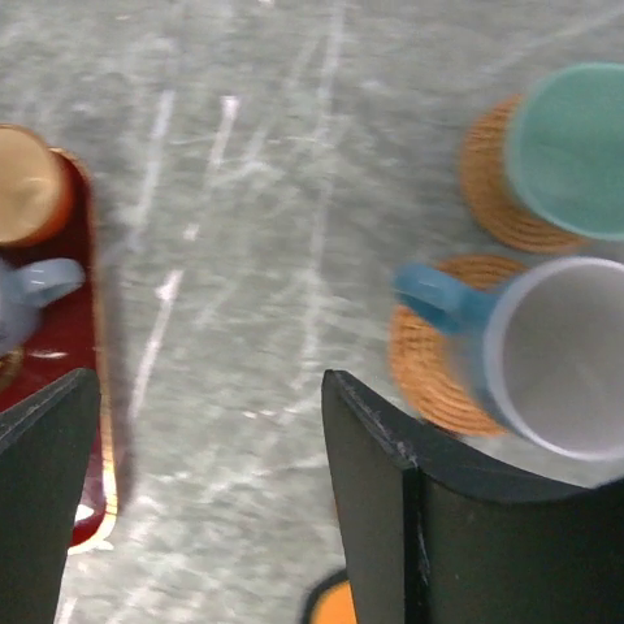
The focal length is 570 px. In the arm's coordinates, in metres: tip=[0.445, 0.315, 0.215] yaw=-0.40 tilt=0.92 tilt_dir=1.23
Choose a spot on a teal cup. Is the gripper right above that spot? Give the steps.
Teal cup: at (609, 156)
Where the gripper would land: (248, 356)
Offset right in the picture ~ 0.203 m
Offset up in the picture ~ 0.114 m
Picture right, in the arm's axes = (cos(yaw), sin(yaw)) = (cos(-0.40), sin(-0.40)) = (0.921, -0.389)
Picture up, in the arm's axes = (-sin(yaw), cos(yaw)) = (0.389, 0.921)
Move = offset right * picture right + offset up * picture up = 0.203 * (0.921, -0.389) + 0.114 * (0.389, 0.921) = (0.231, 0.026) m
New position = tip + move = (0.445, 0.315) + (0.231, 0.026) = (0.676, 0.341) m
Length of the move = sqrt(0.231**2 + 0.026**2) = 0.232 m
Lined up (within 0.02 m)? 0.232 >= 0.02, so no
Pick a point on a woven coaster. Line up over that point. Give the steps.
Woven coaster: at (518, 228)
Where the gripper would land: (248, 356)
Offset right in the picture ~ 0.160 m
Offset up in the picture ~ 0.078 m
Picture right, in the arm's axes = (cos(yaw), sin(yaw)) = (cos(-0.40), sin(-0.40)) = (0.921, -0.389)
Picture up, in the arm's axes = (-sin(yaw), cos(yaw)) = (0.389, 0.921)
Move = offset right * picture right + offset up * picture up = 0.160 * (0.921, -0.389) + 0.078 * (0.389, 0.921) = (0.178, 0.010) m
New position = tip + move = (0.445, 0.315) + (0.178, 0.010) = (0.623, 0.325) m
Length of the move = sqrt(0.178**2 + 0.010**2) = 0.178 m
Lined up to begin with (within 0.02 m)? 0.178 >= 0.02, so no
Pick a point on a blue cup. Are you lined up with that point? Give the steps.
Blue cup: at (571, 341)
Where the gripper would land: (248, 356)
Offset right in the picture ~ 0.152 m
Offset up in the picture ~ 0.011 m
Picture right, in the arm's axes = (cos(yaw), sin(yaw)) = (cos(-0.40), sin(-0.40)) = (0.921, -0.389)
Picture up, in the arm's axes = (-sin(yaw), cos(yaw)) = (0.389, 0.921)
Move = offset right * picture right + offset up * picture up = 0.152 * (0.921, -0.389) + 0.011 * (0.389, 0.921) = (0.144, -0.049) m
New position = tip + move = (0.445, 0.315) + (0.144, -0.049) = (0.589, 0.266) m
Length of the move = sqrt(0.144**2 + (-0.049)**2) = 0.152 m
Lined up (within 0.02 m)? 0.152 >= 0.02, so no
